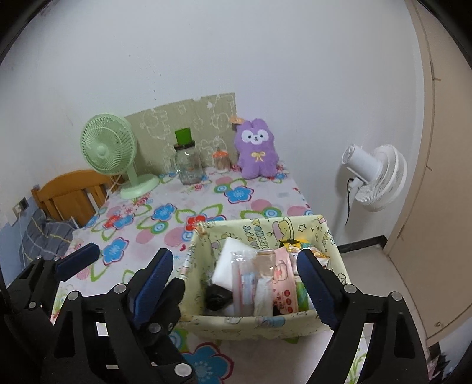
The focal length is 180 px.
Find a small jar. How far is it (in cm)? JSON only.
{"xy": [221, 159], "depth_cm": 62.2}
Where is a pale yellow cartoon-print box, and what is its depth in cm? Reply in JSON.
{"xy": [256, 322], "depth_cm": 14.1}
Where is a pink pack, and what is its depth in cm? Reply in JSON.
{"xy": [281, 283], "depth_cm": 19.5}
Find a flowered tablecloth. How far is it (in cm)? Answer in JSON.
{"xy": [165, 213], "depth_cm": 48.1}
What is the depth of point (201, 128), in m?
0.638
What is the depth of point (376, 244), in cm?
107.7
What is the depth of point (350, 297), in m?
0.061
